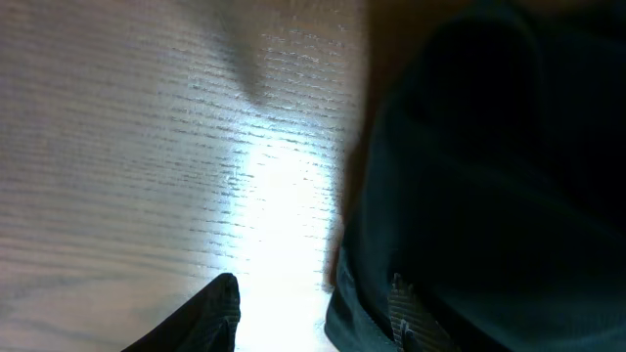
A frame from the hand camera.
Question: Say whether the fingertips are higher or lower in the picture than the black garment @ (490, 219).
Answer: Lower.

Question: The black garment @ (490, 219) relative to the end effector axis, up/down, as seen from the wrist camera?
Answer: 0.004 m up.

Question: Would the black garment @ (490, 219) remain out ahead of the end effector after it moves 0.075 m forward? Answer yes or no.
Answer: No.

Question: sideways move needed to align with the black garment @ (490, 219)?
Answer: 0.068 m to the right.

